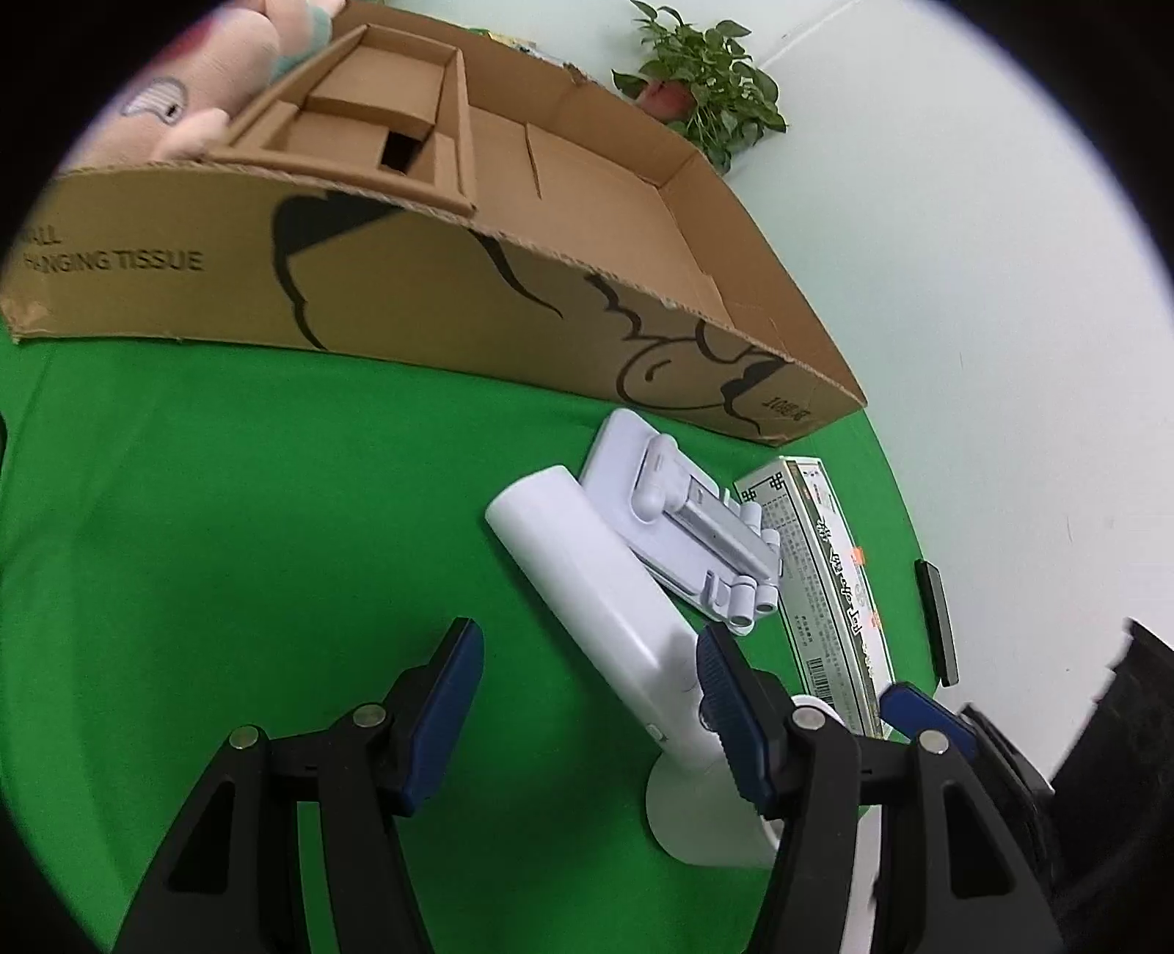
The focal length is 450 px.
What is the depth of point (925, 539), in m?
0.542
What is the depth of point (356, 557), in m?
0.115
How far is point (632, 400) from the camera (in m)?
0.201
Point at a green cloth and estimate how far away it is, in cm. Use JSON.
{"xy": [234, 534], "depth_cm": 9.4}
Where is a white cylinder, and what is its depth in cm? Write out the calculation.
Position in the image: (577, 561)
Opposite edges: (582, 648), (659, 587)
Size in pixels = sqrt((659 - 582)^2 + (648 - 587)^2) = 98 px
Real size ≈ 3.0 cm
Distance from the camera = focal length * real size / size in pixels = 450 * 3.0 / 98 = 13.8 cm
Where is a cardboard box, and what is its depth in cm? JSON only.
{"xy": [825, 597], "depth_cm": 20.3}
